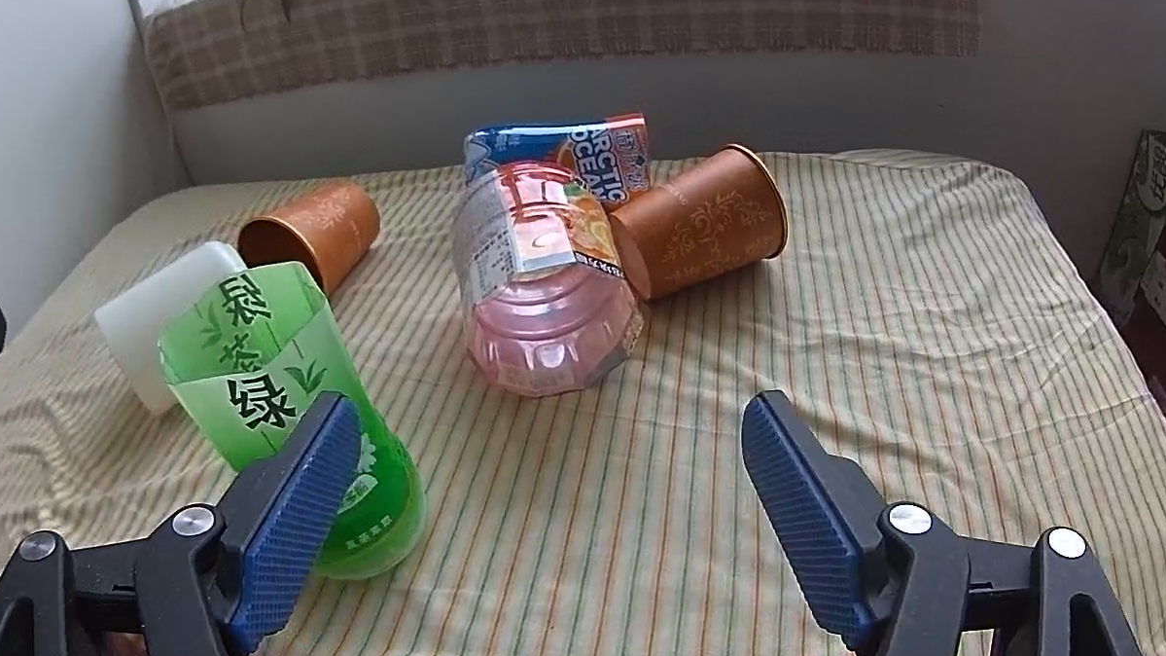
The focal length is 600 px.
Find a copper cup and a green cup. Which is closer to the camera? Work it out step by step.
Copper cup: at (711, 221), depth ≈ 30.0 cm
Green cup: at (290, 345), depth ≈ 15.1 cm
Depths: 15.1 < 30.0
Closer to the camera: green cup
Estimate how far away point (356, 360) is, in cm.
31.3
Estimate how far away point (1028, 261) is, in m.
0.296
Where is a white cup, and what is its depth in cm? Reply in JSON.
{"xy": [133, 318], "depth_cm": 26.2}
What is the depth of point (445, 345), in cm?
31.8
